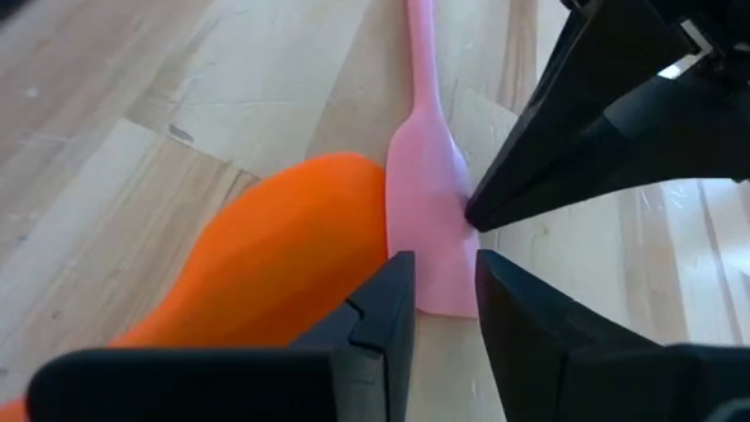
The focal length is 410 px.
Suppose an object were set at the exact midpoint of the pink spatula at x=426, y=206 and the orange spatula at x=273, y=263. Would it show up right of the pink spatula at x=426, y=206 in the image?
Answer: no
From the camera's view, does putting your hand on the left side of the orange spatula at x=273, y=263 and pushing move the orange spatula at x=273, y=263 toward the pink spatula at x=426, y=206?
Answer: yes
